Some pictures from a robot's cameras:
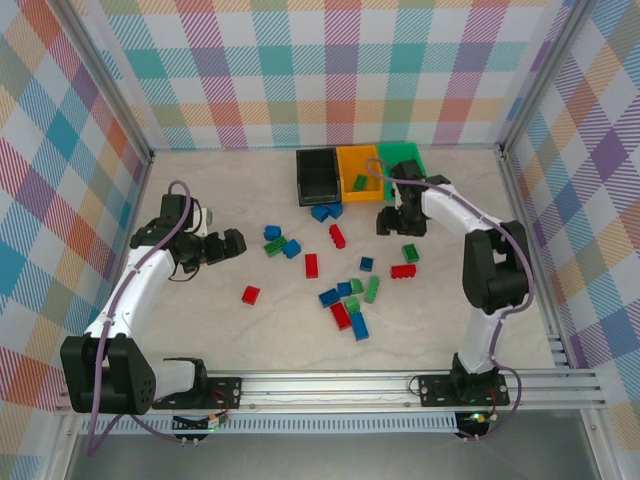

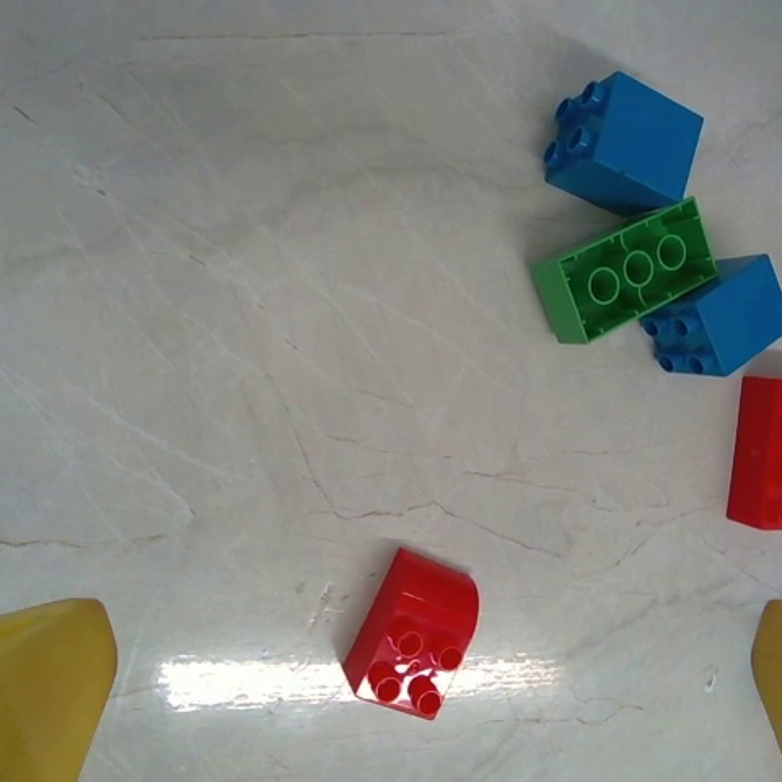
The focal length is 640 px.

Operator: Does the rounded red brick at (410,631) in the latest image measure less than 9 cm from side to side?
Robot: yes
